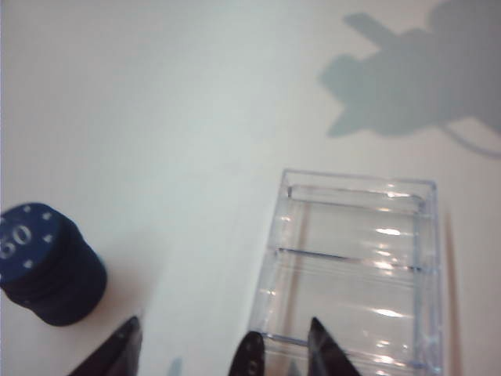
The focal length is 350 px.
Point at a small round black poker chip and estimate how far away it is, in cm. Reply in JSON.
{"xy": [52, 274], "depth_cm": 15.1}
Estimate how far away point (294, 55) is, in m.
0.28
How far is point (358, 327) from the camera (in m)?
0.16
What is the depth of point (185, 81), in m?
0.28
